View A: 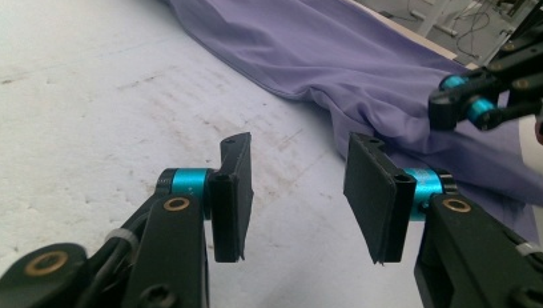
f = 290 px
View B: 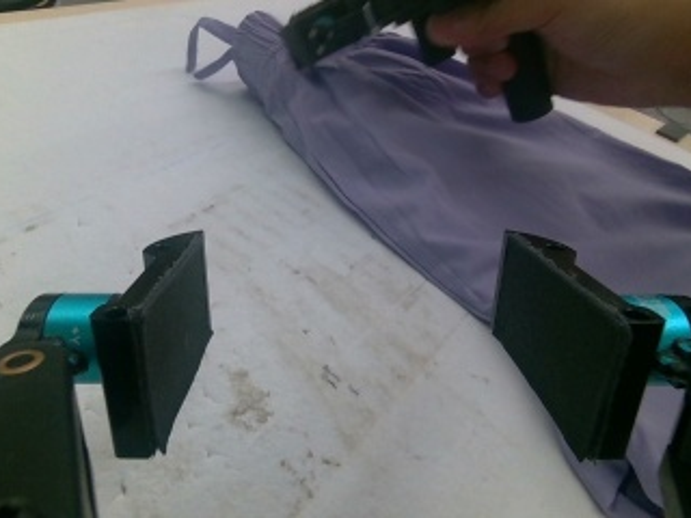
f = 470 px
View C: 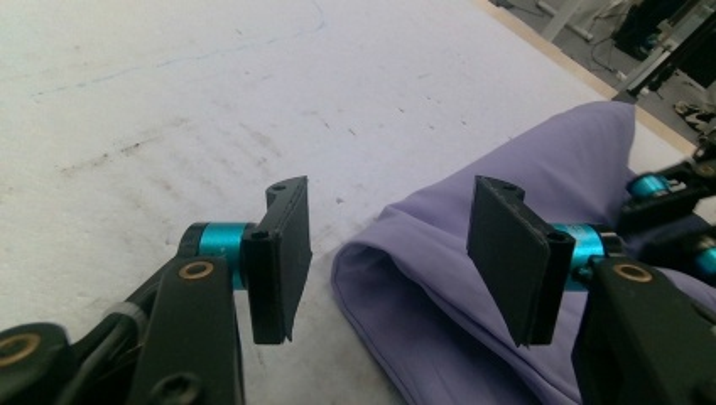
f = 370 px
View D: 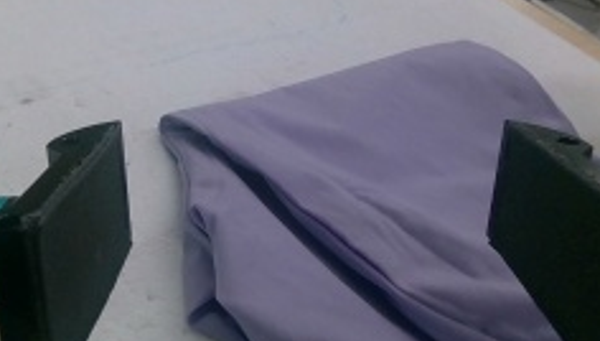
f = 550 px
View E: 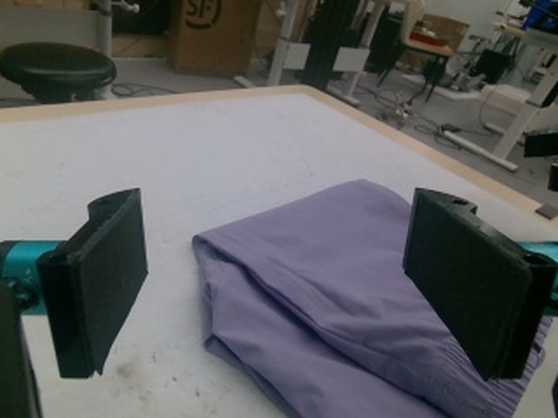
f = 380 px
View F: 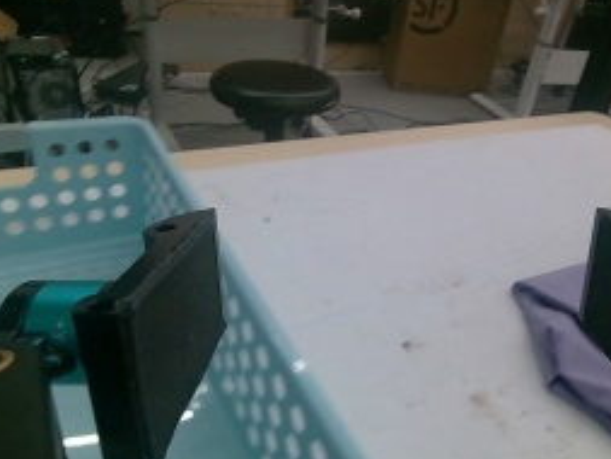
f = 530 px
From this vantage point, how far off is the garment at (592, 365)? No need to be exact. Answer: 28 cm
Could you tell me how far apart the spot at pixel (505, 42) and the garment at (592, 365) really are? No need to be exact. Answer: 297 cm
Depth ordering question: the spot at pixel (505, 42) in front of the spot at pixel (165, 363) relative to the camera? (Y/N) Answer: N
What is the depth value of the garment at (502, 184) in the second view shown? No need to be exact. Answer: 27 cm
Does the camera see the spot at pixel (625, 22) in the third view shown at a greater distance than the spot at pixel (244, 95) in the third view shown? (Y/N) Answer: Y
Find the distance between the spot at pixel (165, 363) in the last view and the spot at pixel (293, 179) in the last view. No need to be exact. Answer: 39 cm
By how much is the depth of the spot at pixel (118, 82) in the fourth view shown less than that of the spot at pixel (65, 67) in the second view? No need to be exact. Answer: 5 cm
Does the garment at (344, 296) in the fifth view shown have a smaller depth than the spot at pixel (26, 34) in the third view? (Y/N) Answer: N
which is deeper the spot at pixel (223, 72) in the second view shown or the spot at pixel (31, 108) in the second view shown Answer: the spot at pixel (223, 72) in the second view shown
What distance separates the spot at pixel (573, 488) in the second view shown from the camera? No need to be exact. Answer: 16 cm
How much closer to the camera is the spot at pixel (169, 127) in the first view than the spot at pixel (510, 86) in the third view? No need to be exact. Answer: 11 cm
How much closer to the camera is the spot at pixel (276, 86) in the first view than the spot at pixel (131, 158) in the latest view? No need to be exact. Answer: 13 cm
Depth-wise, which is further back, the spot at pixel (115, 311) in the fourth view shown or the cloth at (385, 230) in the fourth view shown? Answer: the cloth at (385, 230) in the fourth view shown
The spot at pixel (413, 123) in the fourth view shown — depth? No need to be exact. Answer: 27 cm
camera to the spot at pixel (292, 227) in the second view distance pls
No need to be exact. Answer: 22 cm
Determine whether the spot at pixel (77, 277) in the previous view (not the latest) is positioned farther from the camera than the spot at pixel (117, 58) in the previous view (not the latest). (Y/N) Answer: N
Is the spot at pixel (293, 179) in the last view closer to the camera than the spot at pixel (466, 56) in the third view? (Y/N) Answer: N
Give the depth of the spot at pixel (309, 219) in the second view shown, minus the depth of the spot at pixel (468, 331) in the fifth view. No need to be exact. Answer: 15 cm
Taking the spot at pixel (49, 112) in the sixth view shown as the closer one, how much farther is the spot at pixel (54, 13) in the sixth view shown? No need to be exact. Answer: 94 cm
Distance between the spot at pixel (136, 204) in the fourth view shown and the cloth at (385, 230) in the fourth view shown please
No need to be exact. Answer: 9 cm
